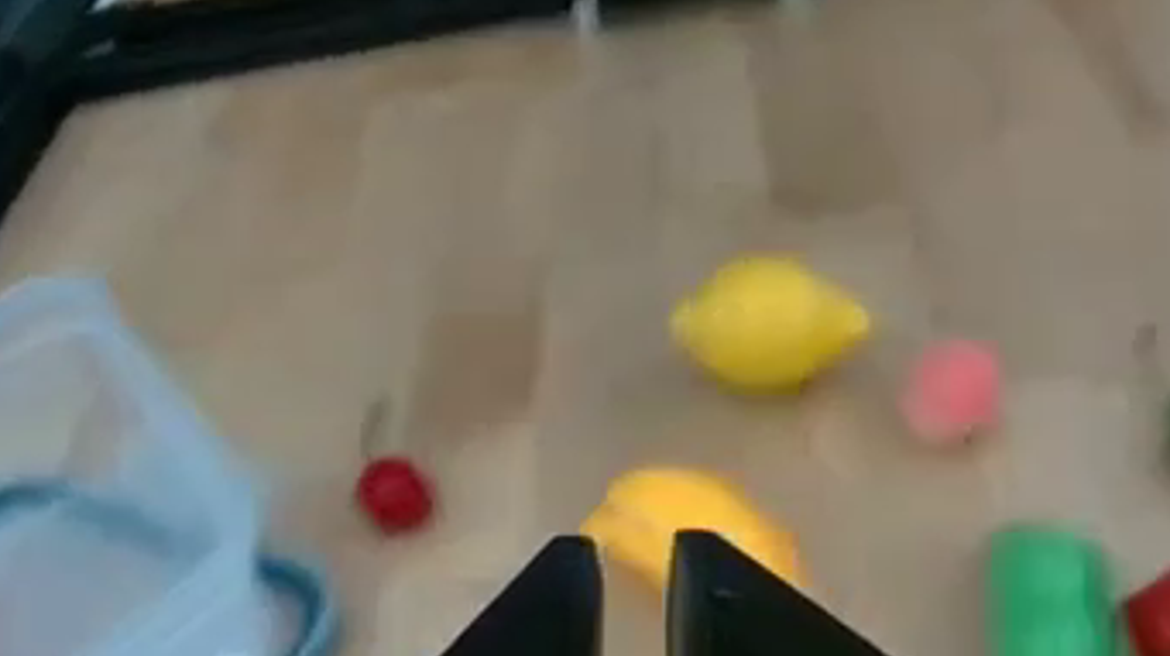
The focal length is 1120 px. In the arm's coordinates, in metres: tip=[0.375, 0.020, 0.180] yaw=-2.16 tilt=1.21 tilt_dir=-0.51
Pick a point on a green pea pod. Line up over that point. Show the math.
Green pea pod: at (1055, 619)
Going straight down, the gripper lands: below the picture
Offset right in the picture ≈ 0.088 m
Offset up in the picture ≈ 0.097 m
Picture right, in the arm's axes = (cos(yaw), sin(yaw)) = (cos(-2.16), sin(-2.16)) = (-0.556, -0.831)
Picture up, in the arm's axes = (-sin(yaw), cos(yaw)) = (0.831, -0.556)
Move = offset right * picture right + offset up * picture up = 0.088 * (-0.556, -0.831) + 0.097 * (0.831, -0.556) = (0.032, -0.127) m
New position = tip + move = (0.375, 0.020) + (0.032, -0.127) = (0.407, -0.107) m
Length of the move = sqrt(0.032^2 + (-0.127)^2) = 0.131 m
Lined up already (within 0.02 m)? 0.131 >= 0.02, so no
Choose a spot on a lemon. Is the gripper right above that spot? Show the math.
Lemon: at (766, 324)
Going straight down, the gripper lands: below the picture
Offset right in the picture ≈ 0.036 m
Offset up in the picture ≈ 0.211 m
Picture right, in the arm's axes = (cos(yaw), sin(yaw)) = (cos(-2.16), sin(-2.16)) = (-0.556, -0.831)
Picture up, in the arm's axes = (-sin(yaw), cos(yaw)) = (0.831, -0.556)
Move = offset right * picture right + offset up * picture up = 0.036 * (-0.556, -0.831) + 0.211 * (0.831, -0.556) = (0.155, -0.147) m
New position = tip + move = (0.375, 0.020) + (0.155, -0.147) = (0.530, -0.127) m
Length of the move = sqrt(0.155^2 + (-0.147)^2) = 0.214 m
Lined up (within 0.02 m)? 0.214 >= 0.02, so no
